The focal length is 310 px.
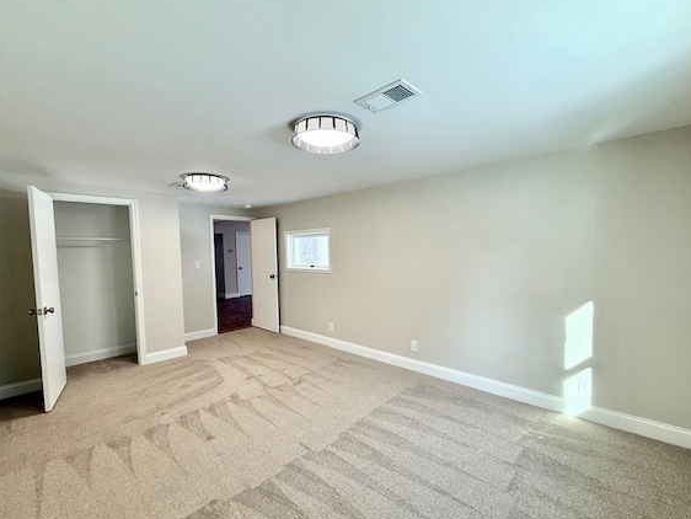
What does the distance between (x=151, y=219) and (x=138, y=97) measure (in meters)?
2.85

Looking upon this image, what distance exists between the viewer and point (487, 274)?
10.1ft

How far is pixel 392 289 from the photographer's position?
3.86 metres

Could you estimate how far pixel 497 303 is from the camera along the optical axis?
301 cm

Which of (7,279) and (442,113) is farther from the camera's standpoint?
(7,279)

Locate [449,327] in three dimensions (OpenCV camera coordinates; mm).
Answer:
(1158, 764, 3351)

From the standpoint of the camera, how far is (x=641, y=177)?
89.5 inches

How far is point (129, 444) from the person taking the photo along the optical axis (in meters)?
2.30

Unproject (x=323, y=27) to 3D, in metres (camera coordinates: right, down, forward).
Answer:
(-0.08, -0.86, 1.18)

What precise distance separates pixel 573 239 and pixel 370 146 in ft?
6.19

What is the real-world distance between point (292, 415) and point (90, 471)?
1381 millimetres

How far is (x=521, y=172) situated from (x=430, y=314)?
1.71 m

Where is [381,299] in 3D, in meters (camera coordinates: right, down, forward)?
(0.48, 0.53, 3.98)

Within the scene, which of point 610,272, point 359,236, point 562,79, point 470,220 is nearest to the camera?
point 562,79

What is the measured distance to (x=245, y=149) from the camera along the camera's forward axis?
249 cm

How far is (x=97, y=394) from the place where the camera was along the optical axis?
314 centimetres

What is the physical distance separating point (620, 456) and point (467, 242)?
6.62 feet

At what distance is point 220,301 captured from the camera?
8.62 m

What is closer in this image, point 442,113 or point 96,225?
point 442,113

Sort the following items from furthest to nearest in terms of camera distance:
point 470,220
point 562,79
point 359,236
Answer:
point 359,236, point 470,220, point 562,79

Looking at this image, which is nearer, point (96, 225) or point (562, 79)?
point (562, 79)

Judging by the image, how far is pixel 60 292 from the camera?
402 cm

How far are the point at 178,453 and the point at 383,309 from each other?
2562 mm
